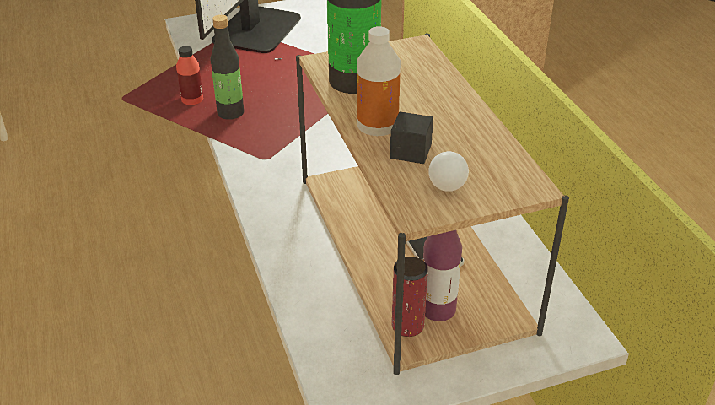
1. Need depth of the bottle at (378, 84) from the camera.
1.27 metres
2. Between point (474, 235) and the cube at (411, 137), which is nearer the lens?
The cube at (411, 137)
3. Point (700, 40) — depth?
3.70 metres
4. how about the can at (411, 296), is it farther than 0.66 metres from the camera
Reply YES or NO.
YES
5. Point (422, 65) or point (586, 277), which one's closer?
Point (422, 65)
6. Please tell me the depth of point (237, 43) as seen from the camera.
2.13 metres
